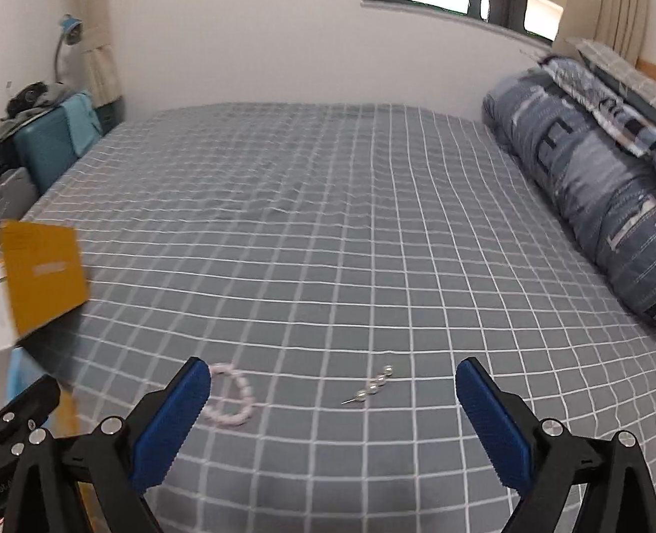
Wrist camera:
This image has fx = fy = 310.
How far into the scene is the spot at (495, 34), counting from the camera?
(A) 145 centimeters (B) 17 centimeters (C) 34 centimeters (D) 70 centimeters
Answer: (D)
Can you tell me which is farther away, the spot at (177, 391) or the spot at (263, 235)?
(A) the spot at (177, 391) (B) the spot at (263, 235)
Answer: (B)
distance from camera to the spot at (198, 520)?
(A) 19 centimeters (B) 40 centimeters (C) 183 centimeters (D) 86 centimeters
Answer: (A)
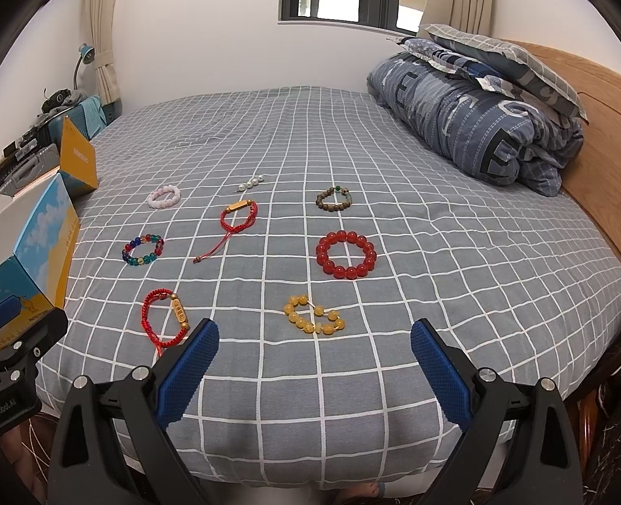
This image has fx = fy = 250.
How far into the scene is the spot at (173, 288), counting from the camera?
(A) 24 centimeters (B) 12 centimeters (C) 3 centimeters (D) 6 centimeters
Answer: (A)
Can you tell me which is farther away, the spot at (317, 405) or the spot at (517, 258)?
(A) the spot at (517, 258) (B) the spot at (317, 405)
Answer: (A)
distance from camera to the spot at (310, 212)?
(A) 35 centimeters (B) 23 centimeters
Answer: (A)
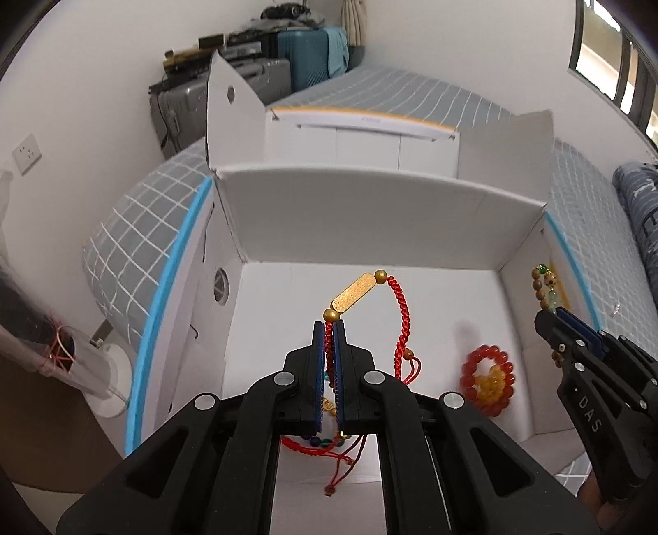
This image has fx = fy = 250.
How far into the scene is the spot at (353, 124), counting from the camera?
(A) 36 centimeters (B) 56 centimeters (C) 24 centimeters (D) 85 centimeters
Answer: (A)
Can you tell me which is farther away, the spot at (216, 312) or the spot at (256, 87)?
(A) the spot at (216, 312) (B) the spot at (256, 87)
Answer: (B)
distance from camera to the spot at (320, 372)?
(A) 1 centimeter (B) 8 centimeters (C) 2 centimeters (D) 4 centimeters
Answer: (B)
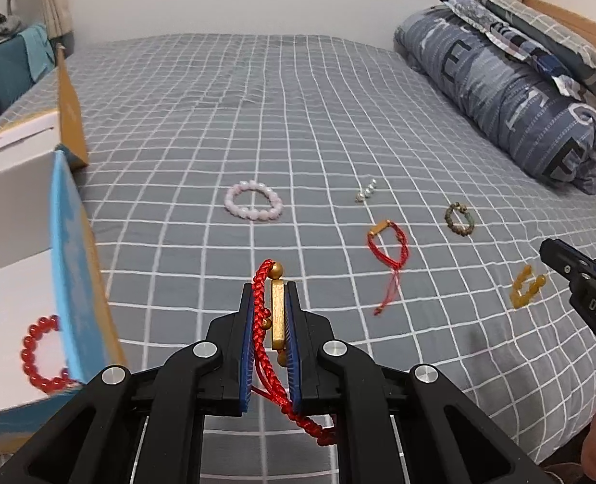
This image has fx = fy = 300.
How far into the scene is the spot at (154, 39), counting from the camera?
(A) 147 centimeters (B) 85 centimeters
Answer: (B)
Can you tell me which is farther away, the spot at (192, 233) or the spot at (126, 38)?
(A) the spot at (192, 233) (B) the spot at (126, 38)
Answer: (B)
distance from camera to the spot at (340, 103)?
(A) 18 centimeters (B) 67 centimeters (C) 28 centimeters (D) 43 centimeters
Answer: (B)
